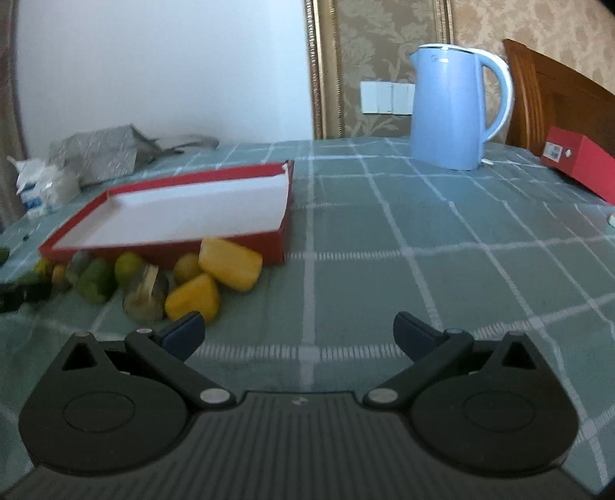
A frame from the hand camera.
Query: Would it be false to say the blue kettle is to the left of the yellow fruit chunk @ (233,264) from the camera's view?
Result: yes
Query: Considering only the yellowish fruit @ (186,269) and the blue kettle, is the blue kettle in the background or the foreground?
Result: the background
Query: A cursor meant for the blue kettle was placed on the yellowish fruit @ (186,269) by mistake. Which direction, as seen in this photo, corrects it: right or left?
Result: right
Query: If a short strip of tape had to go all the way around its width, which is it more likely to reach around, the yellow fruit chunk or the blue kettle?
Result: the yellow fruit chunk
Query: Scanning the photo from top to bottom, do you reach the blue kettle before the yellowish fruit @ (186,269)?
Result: yes
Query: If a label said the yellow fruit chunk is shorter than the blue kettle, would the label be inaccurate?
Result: no
